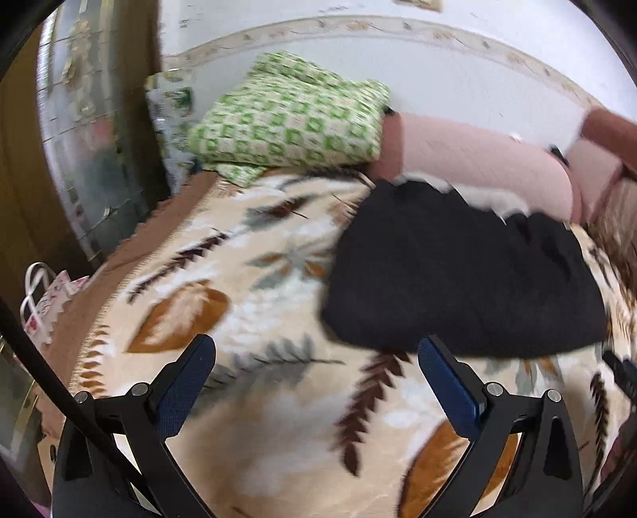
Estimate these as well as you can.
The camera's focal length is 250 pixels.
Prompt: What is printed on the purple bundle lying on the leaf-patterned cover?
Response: The bundle is black and looks plain.

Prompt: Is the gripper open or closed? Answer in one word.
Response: Open

Prompt: the depth at the surface at (368, 132) in cm?
Response: 46.4 cm

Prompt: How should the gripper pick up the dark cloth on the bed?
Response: Pinch a raised fold and lift slowly.

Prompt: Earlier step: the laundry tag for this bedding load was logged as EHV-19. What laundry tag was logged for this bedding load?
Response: The laundry tag was logged as EHV-19.

